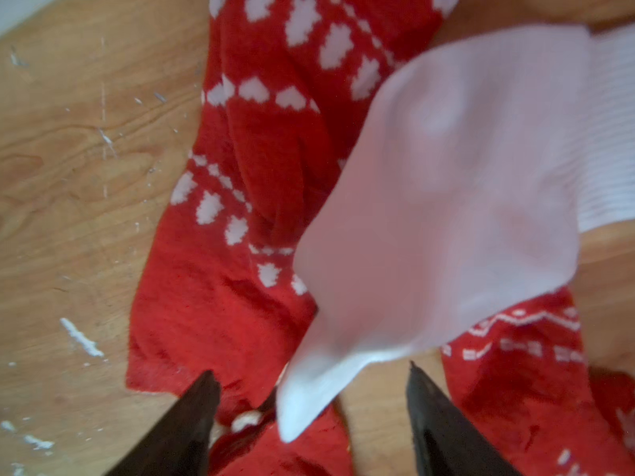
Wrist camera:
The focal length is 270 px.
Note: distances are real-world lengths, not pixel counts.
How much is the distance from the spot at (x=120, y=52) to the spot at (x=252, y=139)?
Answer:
Straight line: 66 mm.
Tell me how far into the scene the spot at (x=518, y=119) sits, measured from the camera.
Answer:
About 87 mm.
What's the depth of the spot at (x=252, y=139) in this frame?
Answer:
I'd say 99 mm.
